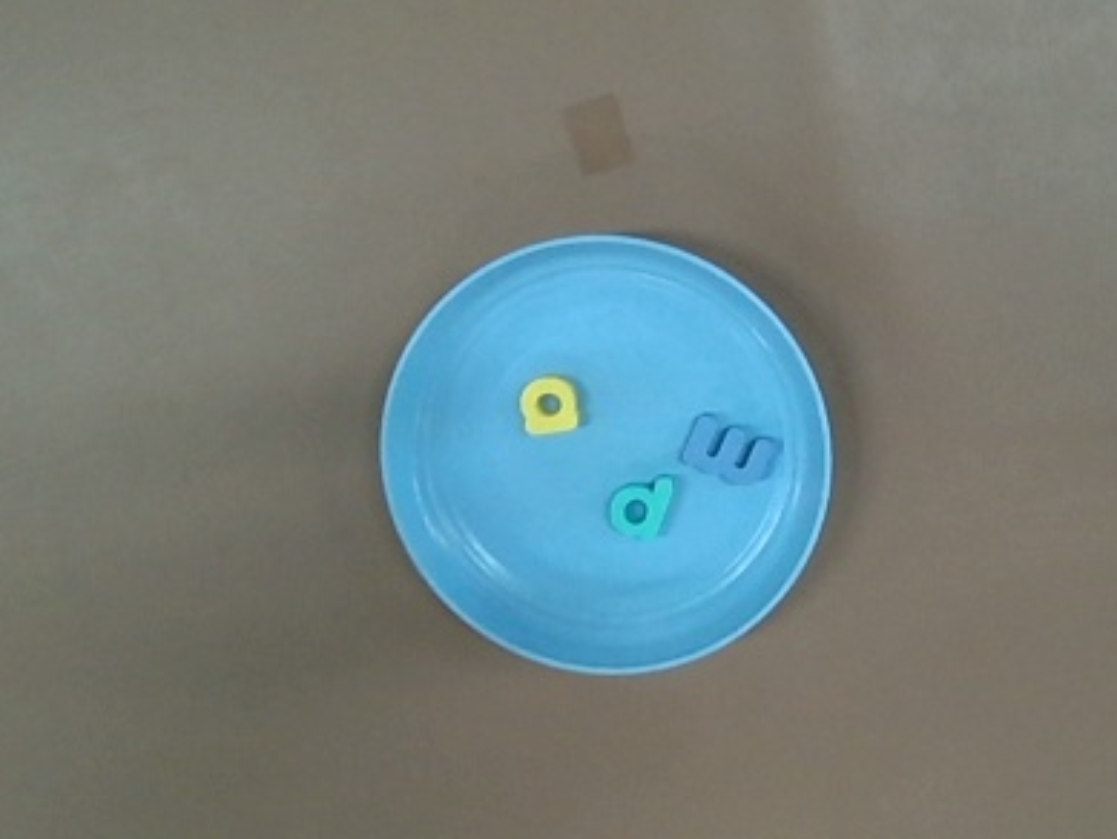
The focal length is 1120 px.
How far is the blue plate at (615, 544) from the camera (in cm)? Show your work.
Physical span ≈ 19.7 cm
Edge pixels: (383, 453), (831, 453)
Apparent span = 831 - 383 = 448 px
Depth = focal length × physical span / apparent span = 1120 × 19.7 / 448 = 49.2 cm
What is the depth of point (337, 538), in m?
0.53
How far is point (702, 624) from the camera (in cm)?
51.4
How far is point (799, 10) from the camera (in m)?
0.46
